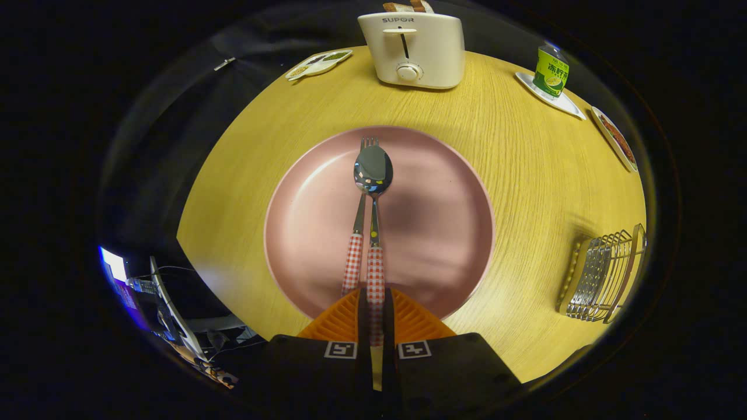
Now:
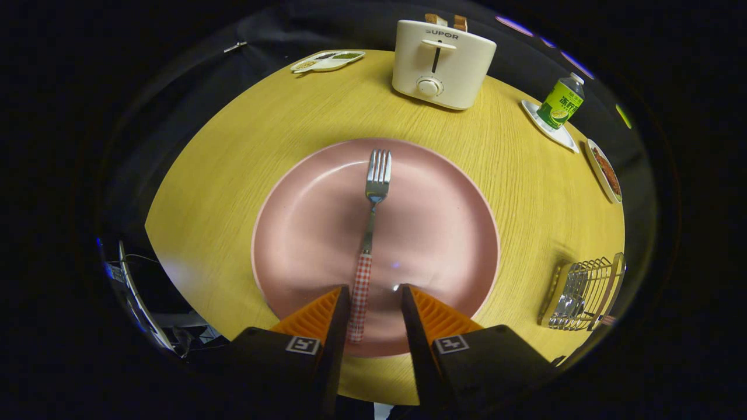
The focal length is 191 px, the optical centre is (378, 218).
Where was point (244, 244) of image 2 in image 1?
[263, 240]
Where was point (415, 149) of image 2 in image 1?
[401, 133]
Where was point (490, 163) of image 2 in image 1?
[486, 136]
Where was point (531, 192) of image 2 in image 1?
[536, 162]
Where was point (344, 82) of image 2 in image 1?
[335, 82]
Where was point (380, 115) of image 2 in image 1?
[370, 107]
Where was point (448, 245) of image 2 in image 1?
[445, 223]
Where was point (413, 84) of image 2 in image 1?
[394, 72]
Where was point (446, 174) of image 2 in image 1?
[436, 153]
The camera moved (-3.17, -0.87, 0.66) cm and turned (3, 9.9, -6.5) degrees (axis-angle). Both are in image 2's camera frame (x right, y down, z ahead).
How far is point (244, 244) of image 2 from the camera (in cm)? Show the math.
In image 1: (263, 240)
Lens distortion: too large to triangulate
Depth by eye: about 15.5 cm
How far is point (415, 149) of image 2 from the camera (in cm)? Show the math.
In image 1: (401, 133)
Lens distortion: too large to triangulate
Depth by eye: about 16.5 cm
